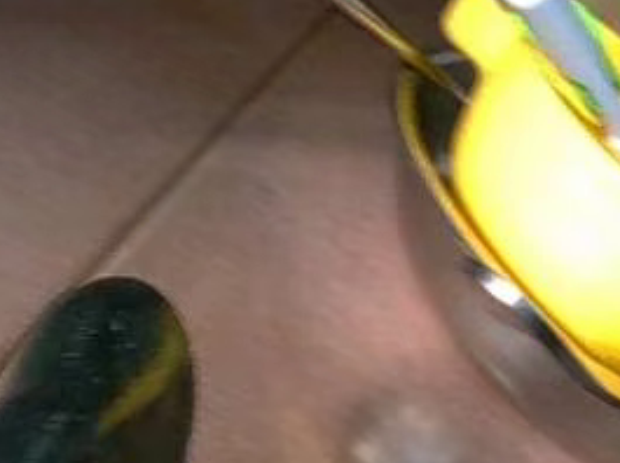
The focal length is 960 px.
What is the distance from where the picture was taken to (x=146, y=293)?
9.8 centimetres

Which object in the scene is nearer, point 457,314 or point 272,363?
point 272,363

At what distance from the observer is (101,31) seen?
23.1cm

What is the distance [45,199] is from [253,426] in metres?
0.057

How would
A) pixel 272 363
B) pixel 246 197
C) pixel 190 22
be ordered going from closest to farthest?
pixel 272 363, pixel 246 197, pixel 190 22

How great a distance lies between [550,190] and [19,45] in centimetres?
11.5

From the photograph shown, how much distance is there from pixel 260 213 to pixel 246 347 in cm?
4.2

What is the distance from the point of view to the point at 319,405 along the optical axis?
6.72 inches

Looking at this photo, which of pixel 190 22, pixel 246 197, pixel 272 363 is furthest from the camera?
pixel 190 22

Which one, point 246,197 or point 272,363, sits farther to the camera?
point 246,197

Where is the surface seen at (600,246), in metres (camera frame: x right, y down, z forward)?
(0.053, 0.003, 0.170)

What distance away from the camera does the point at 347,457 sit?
164mm

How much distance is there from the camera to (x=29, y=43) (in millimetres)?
212

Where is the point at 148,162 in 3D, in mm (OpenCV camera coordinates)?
(-33, -14, 202)

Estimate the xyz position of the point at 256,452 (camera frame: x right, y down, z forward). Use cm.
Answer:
(-0.9, 3.7, 15.5)

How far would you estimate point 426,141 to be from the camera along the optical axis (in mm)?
207

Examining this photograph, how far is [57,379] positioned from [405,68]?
6.50 inches

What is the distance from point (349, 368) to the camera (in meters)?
0.183

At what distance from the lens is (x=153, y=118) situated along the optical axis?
215 millimetres

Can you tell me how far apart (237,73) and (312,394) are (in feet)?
0.348

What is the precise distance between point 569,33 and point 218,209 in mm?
87

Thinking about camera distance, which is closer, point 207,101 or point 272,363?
point 272,363

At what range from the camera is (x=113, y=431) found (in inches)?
2.99
